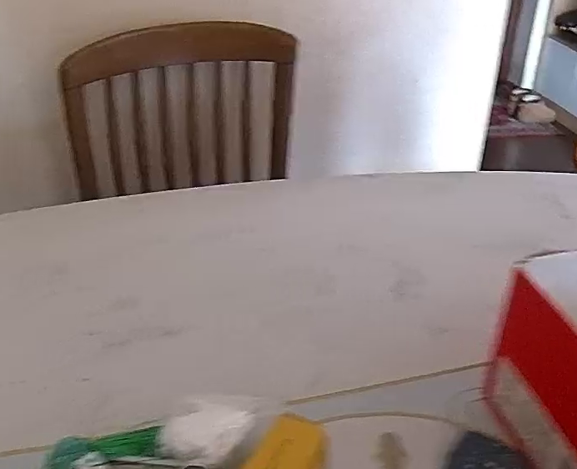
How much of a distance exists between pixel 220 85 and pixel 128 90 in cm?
18.1

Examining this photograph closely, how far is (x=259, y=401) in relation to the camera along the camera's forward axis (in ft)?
1.311

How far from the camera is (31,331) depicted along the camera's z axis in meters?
0.457

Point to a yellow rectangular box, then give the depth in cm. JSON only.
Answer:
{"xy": [275, 464], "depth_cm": 31.8}

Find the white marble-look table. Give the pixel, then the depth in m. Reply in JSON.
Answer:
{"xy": [90, 301], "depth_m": 0.488}

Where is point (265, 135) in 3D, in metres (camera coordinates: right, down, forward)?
(-0.051, -0.203, 1.279)

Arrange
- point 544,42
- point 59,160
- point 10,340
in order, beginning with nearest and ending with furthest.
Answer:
point 10,340 < point 59,160 < point 544,42

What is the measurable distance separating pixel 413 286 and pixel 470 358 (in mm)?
91

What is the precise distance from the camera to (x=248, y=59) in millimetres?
1164

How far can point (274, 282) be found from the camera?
509mm

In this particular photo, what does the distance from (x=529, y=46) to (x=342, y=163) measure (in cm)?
207.5

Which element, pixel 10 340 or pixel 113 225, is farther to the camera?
pixel 113 225

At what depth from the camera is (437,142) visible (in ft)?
4.863

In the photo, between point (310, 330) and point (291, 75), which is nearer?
point (310, 330)

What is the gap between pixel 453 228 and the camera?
583mm

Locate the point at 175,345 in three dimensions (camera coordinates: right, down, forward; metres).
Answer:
(-0.084, 0.078, 0.447)

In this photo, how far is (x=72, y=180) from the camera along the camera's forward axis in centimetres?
128.4

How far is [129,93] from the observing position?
3.829 feet

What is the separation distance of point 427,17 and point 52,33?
2.570ft
